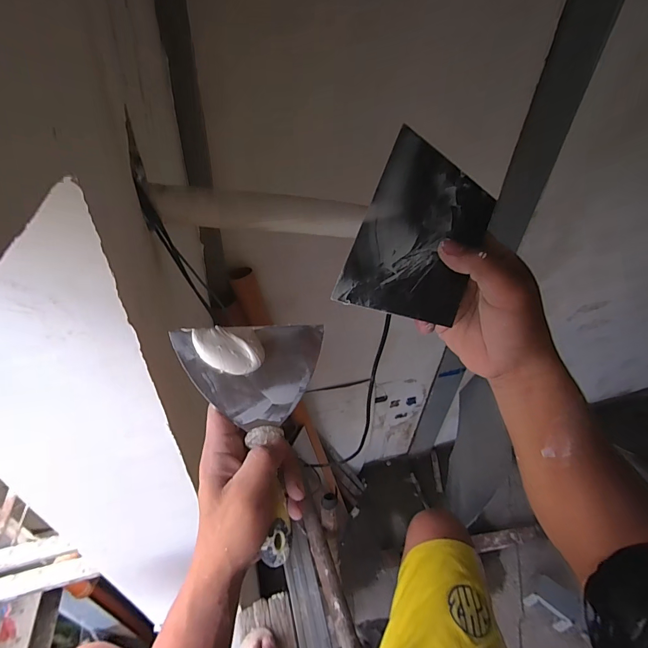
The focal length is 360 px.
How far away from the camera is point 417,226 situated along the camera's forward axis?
280 millimetres

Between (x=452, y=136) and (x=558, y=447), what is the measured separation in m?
1.58

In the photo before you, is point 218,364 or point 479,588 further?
point 479,588

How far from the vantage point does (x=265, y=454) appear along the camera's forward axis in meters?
0.28

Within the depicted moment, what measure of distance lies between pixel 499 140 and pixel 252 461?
1691 mm

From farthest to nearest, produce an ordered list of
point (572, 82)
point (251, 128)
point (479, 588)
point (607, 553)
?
1. point (572, 82)
2. point (251, 128)
3. point (479, 588)
4. point (607, 553)

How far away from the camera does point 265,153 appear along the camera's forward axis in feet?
4.16

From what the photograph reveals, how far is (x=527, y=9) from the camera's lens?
1.25 meters

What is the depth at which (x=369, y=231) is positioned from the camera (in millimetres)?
271

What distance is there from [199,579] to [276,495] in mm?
78

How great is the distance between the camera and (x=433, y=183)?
0.932 ft

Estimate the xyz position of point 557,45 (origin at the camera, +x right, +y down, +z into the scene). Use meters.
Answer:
(0.848, -1.012, 1.315)

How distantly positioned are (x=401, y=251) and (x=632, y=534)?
0.31 metres

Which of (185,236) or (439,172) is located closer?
(439,172)

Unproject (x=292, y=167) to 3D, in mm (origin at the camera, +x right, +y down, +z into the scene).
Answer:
(-116, -571, 1319)

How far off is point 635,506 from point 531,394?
14.0 centimetres

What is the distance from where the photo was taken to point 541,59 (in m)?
1.32

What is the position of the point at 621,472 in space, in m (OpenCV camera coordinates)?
(0.258, 0.128, 0.313)

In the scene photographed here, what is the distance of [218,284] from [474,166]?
1.20 meters

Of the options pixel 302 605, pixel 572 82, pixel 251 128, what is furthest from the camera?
pixel 572 82

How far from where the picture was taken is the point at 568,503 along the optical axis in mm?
316

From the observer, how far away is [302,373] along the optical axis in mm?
348

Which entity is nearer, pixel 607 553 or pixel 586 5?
pixel 607 553
